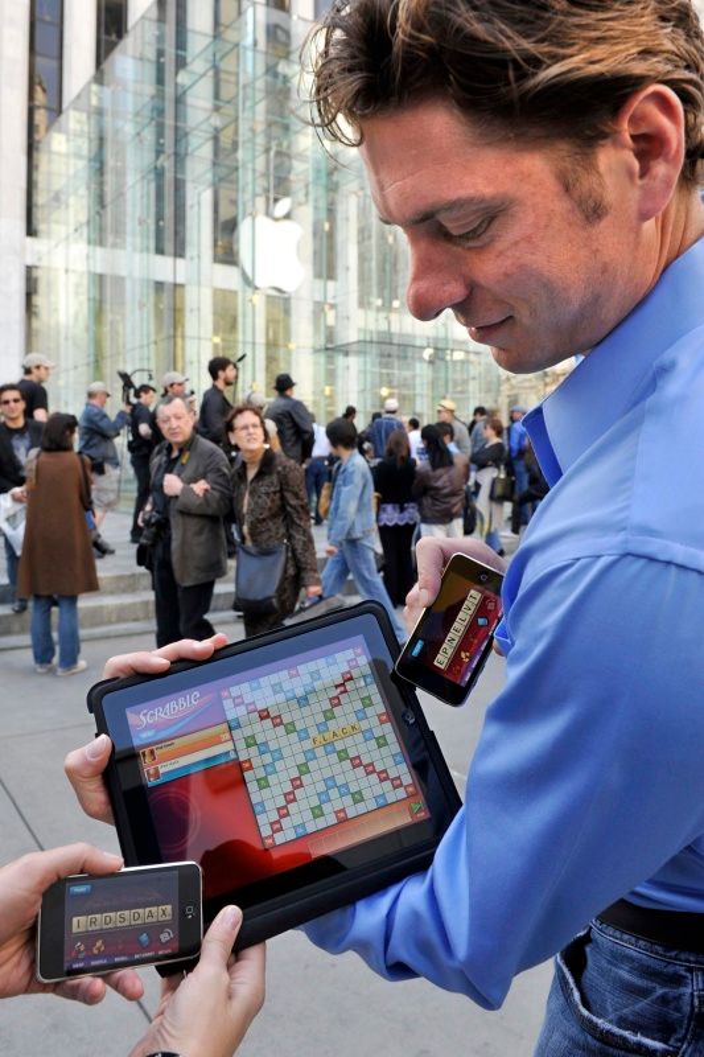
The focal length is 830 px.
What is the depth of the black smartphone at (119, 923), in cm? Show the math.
Opposite edges: (36, 932), (203, 910)
True size across the view ≈ 19.9 cm
Size in pixels = sqrt((203 - 36)^2 + (932 - 910)^2) = 168 px
Distance from the camera = focal length * true size / size in pixels = 830 * 19.9 / 168 = 98.3 cm
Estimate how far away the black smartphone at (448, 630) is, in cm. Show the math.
Opposite edges: (491, 568), (426, 693)
True size across the view ≈ 20.7 cm
Size in pixels = sqrt((491 - 426)^2 + (693 - 568)^2) = 141 px
Distance from the camera = focal length * true size / size in pixels = 830 * 20.7 / 141 = 121.9 cm
